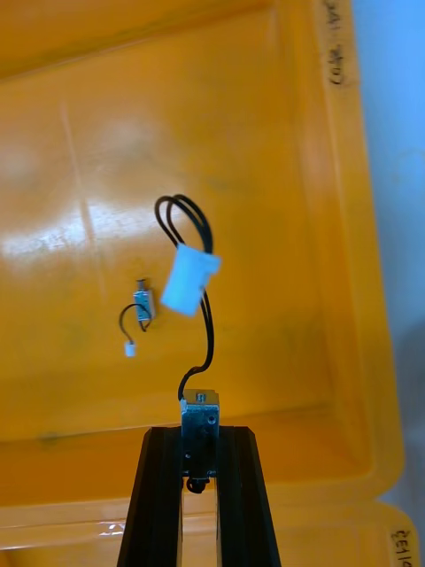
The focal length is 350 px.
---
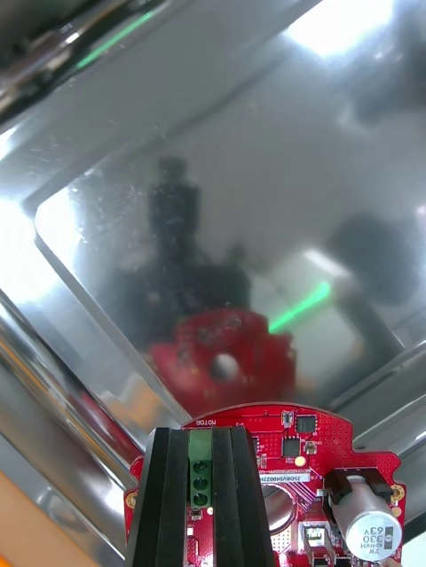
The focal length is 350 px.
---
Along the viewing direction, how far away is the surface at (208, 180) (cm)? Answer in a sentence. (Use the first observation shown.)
I'd say 23 cm.

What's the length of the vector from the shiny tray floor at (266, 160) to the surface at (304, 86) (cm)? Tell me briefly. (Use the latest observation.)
roughly 3 cm

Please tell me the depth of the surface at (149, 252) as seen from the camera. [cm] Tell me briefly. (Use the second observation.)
Close to 14 cm.

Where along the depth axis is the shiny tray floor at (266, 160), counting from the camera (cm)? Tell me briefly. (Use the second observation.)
Maybe 14 cm.

